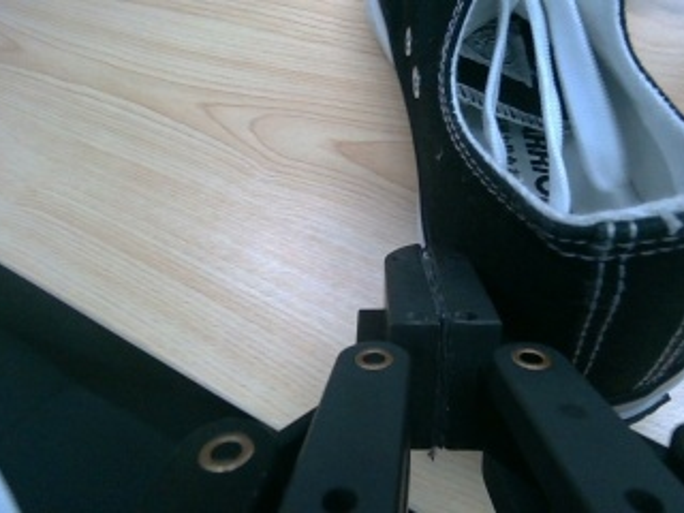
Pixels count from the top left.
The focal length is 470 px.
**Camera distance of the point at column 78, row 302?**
roughly 0.178 m

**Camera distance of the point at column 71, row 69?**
roughly 0.257 m

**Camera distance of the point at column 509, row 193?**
roughly 0.076 m

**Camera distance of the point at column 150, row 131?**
roughly 0.218 m

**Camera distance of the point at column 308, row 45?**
roughly 0.227 m

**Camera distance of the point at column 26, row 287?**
roughly 0.186 m

